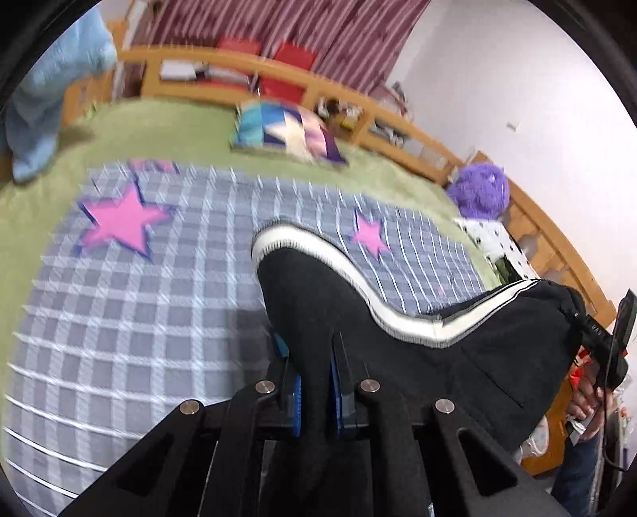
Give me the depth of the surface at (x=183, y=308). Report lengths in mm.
Roughly 251 mm.
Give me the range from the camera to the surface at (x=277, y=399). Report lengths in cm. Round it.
Roughly 8 cm.
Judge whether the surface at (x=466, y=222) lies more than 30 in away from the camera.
Yes.
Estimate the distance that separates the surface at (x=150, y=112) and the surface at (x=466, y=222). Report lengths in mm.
Roughly 1407 mm.
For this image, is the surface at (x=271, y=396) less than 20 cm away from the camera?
Yes.
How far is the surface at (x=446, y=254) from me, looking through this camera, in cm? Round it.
Roughly 63 cm.
